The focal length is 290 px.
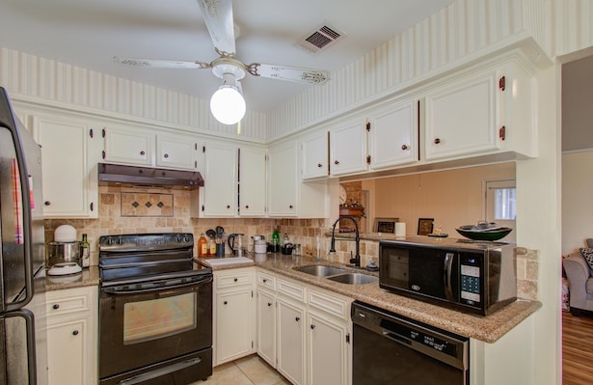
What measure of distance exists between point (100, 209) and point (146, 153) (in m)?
0.67

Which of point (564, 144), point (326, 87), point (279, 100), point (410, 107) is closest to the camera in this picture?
point (410, 107)

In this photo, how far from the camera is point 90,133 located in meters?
2.46

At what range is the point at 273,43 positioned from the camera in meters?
2.05

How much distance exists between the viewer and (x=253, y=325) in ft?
9.15

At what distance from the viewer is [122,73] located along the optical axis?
2549mm

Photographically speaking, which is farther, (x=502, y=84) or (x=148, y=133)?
(x=148, y=133)

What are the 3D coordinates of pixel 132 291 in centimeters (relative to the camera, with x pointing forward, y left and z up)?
(213, 121, -73)

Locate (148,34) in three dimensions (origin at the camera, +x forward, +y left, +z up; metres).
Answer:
(1.96, 0.99, 1.06)

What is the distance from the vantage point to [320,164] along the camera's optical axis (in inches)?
104

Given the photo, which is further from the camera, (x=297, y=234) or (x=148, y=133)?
(x=297, y=234)

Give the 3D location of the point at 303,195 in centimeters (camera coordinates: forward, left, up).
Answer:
(290, -7, -3)

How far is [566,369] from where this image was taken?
8.56 ft

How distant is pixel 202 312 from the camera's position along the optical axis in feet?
7.98

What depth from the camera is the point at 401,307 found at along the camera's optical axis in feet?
4.88

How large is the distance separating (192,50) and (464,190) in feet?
12.7

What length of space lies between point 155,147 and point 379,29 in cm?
218

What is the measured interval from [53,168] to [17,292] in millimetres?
1921

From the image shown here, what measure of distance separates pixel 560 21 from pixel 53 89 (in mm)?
3431

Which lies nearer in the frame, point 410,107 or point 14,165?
point 14,165

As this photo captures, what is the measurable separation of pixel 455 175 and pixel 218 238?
141 inches

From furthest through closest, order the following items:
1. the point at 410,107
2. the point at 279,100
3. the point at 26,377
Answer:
the point at 279,100 > the point at 410,107 > the point at 26,377

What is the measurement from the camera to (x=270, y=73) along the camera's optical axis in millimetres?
1738
